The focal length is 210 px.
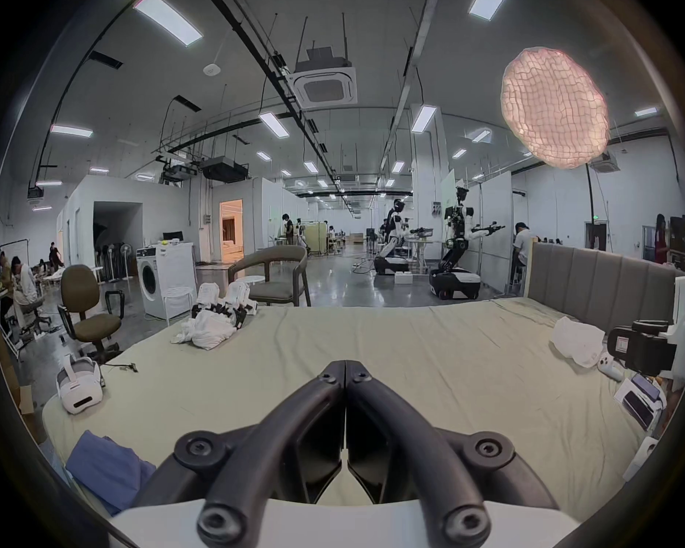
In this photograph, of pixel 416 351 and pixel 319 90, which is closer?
pixel 416 351

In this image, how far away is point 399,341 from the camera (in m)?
0.693

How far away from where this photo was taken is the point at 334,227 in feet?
25.866

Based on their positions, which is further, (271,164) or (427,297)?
(271,164)

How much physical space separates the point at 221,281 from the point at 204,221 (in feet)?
12.958

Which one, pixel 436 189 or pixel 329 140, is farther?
pixel 329 140

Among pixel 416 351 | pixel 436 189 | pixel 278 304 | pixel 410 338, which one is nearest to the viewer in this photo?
pixel 416 351

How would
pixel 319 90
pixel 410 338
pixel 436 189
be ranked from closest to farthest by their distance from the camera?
pixel 410 338
pixel 319 90
pixel 436 189

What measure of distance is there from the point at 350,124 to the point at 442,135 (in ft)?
10.055

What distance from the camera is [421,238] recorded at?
13.167 ft

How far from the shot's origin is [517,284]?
9.761ft

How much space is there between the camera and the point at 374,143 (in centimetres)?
668.1

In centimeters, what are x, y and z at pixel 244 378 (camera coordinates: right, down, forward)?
(-27.0, 28.9, 48.6)

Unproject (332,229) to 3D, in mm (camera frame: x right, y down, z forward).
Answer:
(-388, -1704, 7847)

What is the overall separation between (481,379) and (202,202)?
846.3cm

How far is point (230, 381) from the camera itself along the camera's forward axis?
46.7 cm

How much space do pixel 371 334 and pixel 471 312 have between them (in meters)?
0.548

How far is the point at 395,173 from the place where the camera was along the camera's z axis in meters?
7.337

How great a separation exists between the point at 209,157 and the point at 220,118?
66.14 inches

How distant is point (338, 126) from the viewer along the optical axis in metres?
6.036

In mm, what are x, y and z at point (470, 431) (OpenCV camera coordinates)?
(254, 317, 283)

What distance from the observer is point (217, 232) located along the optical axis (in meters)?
6.751

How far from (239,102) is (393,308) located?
6510 mm
